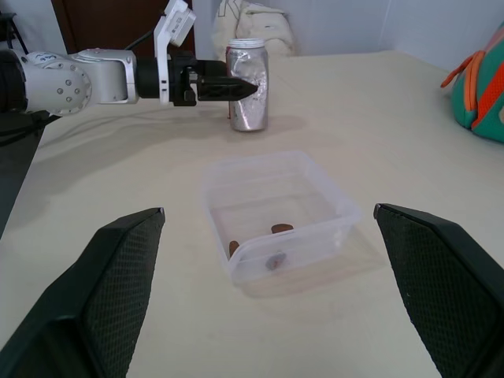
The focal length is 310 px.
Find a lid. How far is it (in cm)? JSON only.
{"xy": [240, 42], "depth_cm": 35.3}
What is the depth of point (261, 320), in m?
0.215
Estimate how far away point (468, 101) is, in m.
0.447
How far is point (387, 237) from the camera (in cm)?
9.6
